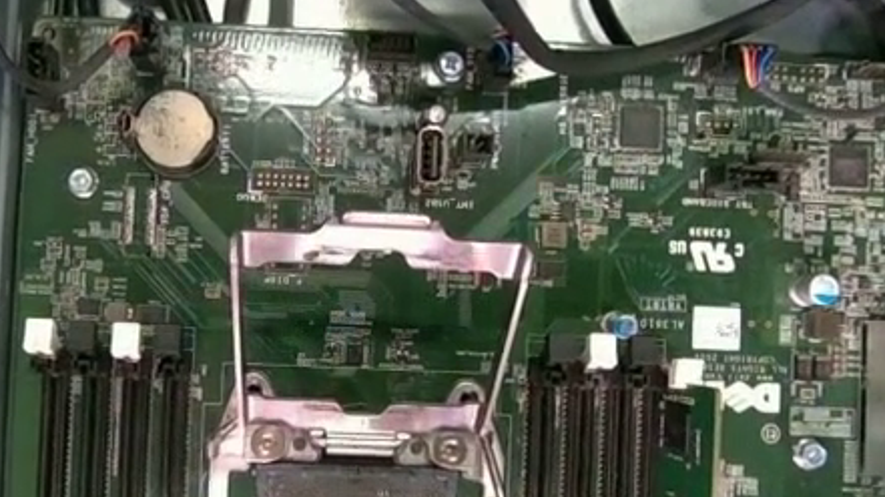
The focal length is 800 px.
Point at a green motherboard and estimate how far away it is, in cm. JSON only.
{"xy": [725, 233], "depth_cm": 21.2}
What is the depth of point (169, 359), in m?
0.193
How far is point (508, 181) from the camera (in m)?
0.211
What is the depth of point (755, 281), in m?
0.212
